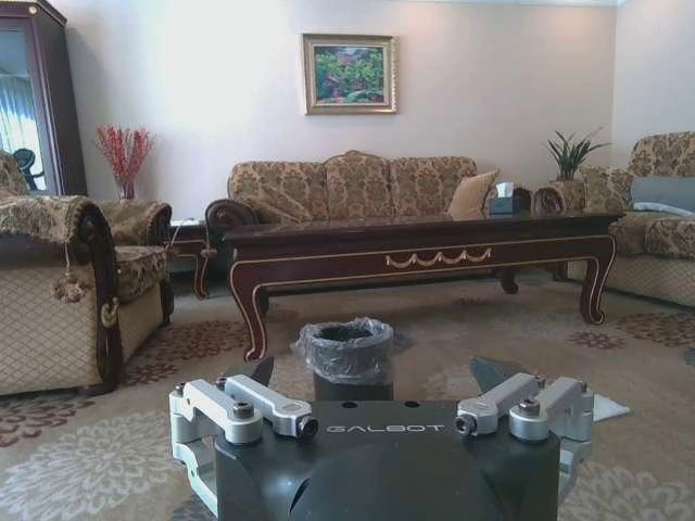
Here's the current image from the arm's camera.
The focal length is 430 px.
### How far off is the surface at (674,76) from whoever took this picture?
352.4 cm

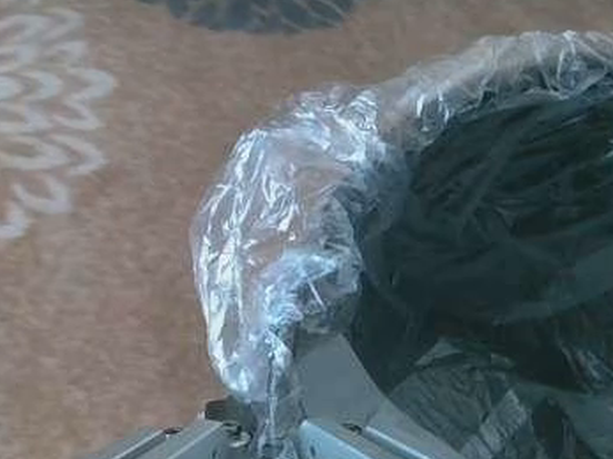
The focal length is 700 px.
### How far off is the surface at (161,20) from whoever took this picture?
73.2 cm

